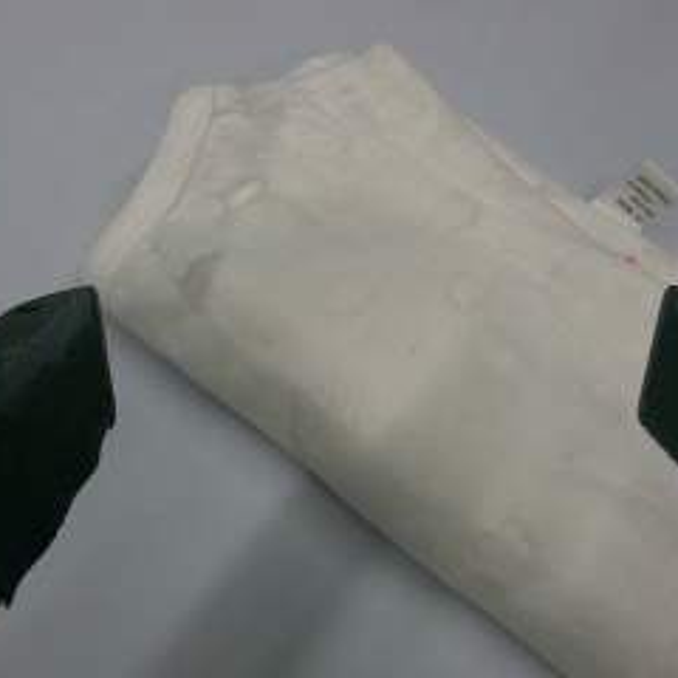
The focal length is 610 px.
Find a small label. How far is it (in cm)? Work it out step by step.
Position in the image: (645, 193)
Edges: (624, 179), (654, 220)
Apparent span = sqrt((654 - 624)^2 + (220 - 179)^2) = 51 px
Real span ≈ 1.8 cm
Depth = focal length * real span / apparent span = 610 * 1.8 / 51 = 21.5 cm
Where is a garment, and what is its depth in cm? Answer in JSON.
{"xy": [363, 272], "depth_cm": 15.8}
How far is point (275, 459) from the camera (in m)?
0.158
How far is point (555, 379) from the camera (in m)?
0.155
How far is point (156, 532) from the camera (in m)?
0.145
